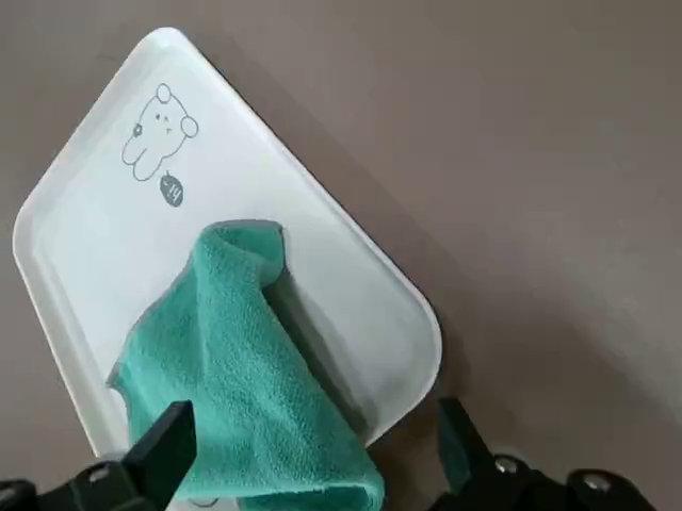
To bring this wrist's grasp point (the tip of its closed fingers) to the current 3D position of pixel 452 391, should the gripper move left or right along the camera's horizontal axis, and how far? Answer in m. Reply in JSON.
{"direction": "right", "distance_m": 0.058}

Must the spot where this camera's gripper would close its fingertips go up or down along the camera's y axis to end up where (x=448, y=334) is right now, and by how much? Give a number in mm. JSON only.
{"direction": "up", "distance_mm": 19}

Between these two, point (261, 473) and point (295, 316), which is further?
point (295, 316)

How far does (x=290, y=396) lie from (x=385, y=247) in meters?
0.084

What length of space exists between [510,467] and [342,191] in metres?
0.157

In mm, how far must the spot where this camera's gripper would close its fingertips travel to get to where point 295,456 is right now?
29

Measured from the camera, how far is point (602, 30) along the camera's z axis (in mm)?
179

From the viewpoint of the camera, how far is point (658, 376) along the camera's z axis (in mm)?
153

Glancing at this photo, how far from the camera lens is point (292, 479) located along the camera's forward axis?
6.45 inches

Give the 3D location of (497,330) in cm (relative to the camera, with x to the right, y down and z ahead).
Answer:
(6.7, 3.2, 17.9)

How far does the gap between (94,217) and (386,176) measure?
0.751 ft

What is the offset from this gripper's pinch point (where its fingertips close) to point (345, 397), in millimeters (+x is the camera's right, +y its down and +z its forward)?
(10, 14, 45)

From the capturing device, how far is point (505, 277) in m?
0.181

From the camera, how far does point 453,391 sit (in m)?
0.183

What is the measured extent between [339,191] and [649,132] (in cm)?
13.9

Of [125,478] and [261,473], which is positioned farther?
[261,473]

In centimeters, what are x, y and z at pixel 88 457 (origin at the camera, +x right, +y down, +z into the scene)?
(-16.8, 13.3, 27.1)

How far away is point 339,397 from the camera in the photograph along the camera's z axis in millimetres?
202

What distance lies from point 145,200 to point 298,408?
0.636 ft

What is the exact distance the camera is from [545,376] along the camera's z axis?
0.169 m

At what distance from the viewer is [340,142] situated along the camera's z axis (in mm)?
226

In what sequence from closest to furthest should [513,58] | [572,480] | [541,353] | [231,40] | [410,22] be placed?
[572,480], [541,353], [513,58], [410,22], [231,40]

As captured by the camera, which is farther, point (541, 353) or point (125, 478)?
point (541, 353)

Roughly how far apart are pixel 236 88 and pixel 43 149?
204 mm

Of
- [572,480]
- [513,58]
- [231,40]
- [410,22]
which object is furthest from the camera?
[231,40]

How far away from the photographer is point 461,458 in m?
0.107

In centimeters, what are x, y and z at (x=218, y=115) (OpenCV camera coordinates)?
(-8.0, -9.2, 26.6)
